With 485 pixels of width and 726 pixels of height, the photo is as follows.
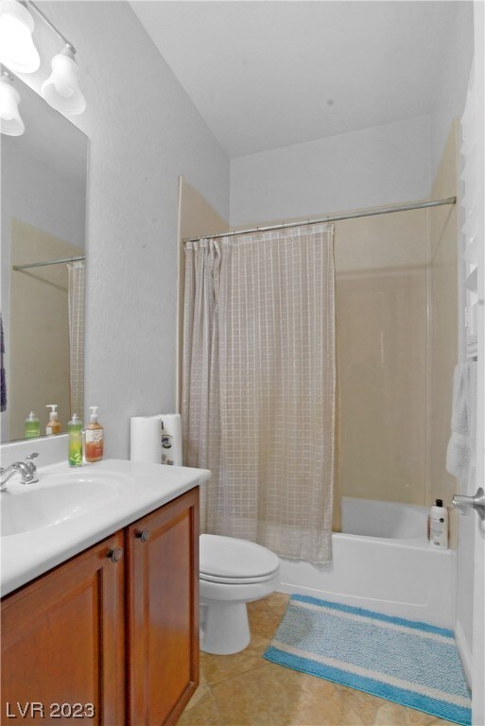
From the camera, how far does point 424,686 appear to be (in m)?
1.38

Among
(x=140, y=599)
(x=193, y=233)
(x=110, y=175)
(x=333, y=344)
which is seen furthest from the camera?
(x=193, y=233)

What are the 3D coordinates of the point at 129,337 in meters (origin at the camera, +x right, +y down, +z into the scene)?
(-0.52, -0.12, 1.64)

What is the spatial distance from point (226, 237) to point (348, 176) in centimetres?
119

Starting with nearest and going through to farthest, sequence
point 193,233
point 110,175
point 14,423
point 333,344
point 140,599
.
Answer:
point 140,599, point 14,423, point 110,175, point 333,344, point 193,233

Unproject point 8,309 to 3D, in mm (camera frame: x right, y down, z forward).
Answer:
(-704, -161, 1071)

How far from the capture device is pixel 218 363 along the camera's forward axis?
6.74 ft

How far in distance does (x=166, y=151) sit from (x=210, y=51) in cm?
56

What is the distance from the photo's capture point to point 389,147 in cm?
248

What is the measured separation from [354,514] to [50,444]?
2077 millimetres

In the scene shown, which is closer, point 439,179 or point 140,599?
point 140,599

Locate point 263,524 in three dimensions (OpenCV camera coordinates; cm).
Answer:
(12, 91, 201)

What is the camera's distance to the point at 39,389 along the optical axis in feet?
3.91

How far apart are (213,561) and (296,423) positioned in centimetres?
78

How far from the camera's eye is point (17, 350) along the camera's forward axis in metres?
1.11

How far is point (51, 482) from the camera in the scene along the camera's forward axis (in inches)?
41.3

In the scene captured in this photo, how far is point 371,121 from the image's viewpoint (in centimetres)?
245

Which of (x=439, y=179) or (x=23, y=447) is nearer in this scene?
(x=23, y=447)

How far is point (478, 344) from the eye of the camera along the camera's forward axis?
0.69m

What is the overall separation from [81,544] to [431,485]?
2.22 meters

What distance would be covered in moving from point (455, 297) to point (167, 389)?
5.14 feet

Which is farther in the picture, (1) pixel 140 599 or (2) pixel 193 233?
(2) pixel 193 233

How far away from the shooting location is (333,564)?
1.91 metres
